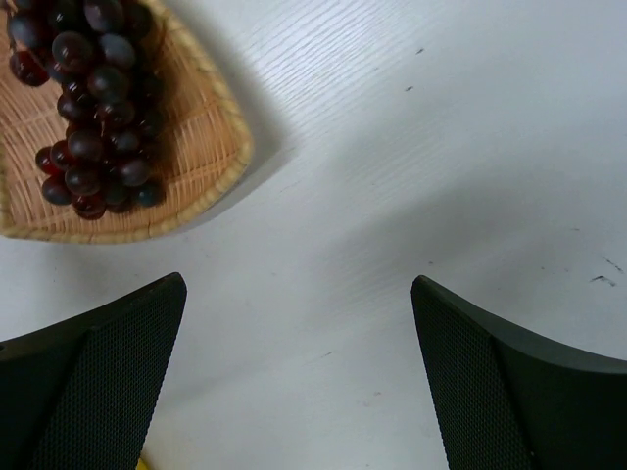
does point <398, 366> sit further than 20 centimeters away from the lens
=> yes
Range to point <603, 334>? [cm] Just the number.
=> 25.7
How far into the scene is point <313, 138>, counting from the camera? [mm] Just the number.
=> 262
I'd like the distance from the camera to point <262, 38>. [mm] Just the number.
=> 249
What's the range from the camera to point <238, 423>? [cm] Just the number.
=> 36.3
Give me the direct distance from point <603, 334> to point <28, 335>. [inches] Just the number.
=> 12.4
